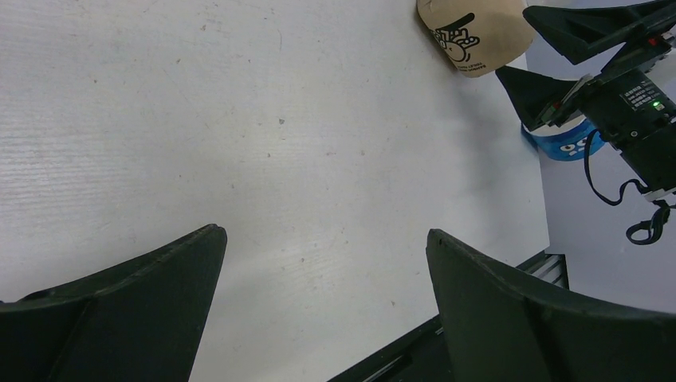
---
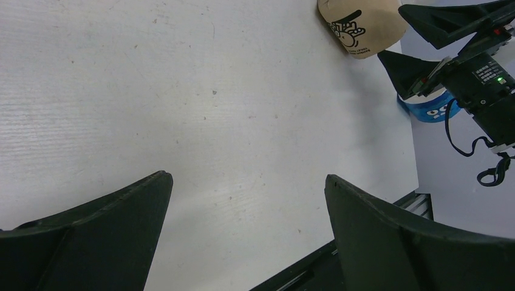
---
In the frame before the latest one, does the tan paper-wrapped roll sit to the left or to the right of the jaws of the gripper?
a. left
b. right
b
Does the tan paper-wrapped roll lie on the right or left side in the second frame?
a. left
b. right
b
